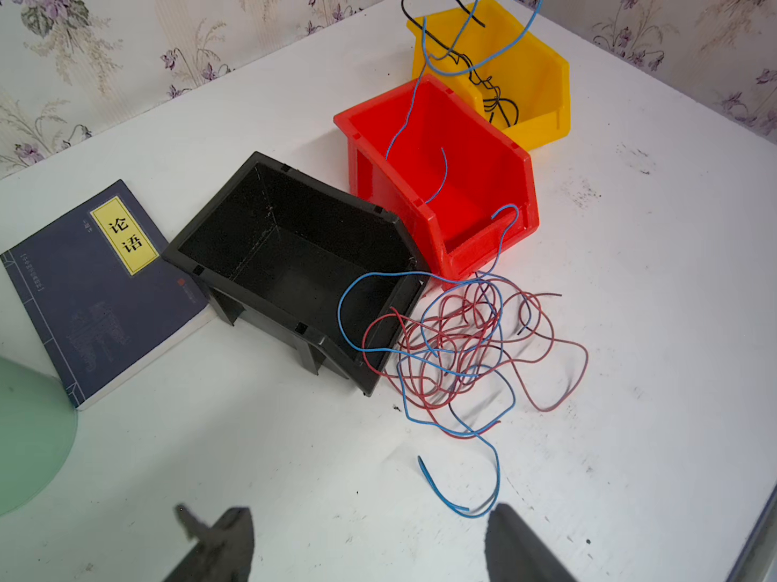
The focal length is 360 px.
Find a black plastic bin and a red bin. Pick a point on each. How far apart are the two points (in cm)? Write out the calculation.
Black plastic bin: at (282, 240), depth ≈ 36.4 cm
Red bin: at (454, 229), depth ≈ 38.0 cm
Offset in the image plane ≈ 17.7 cm
Depth offset = 38.0 - 36.4 = 1.6 cm
Straight-line distance = √(offset in the image plane² + depth offset²) = √(17.7² + 1.6²) = 17.8 cm
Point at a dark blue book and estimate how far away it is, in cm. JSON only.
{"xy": [114, 304], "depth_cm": 32.2}
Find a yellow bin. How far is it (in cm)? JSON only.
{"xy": [529, 74], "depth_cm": 41.8}
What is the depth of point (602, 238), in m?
0.382
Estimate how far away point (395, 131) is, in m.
0.379
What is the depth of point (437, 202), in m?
0.394
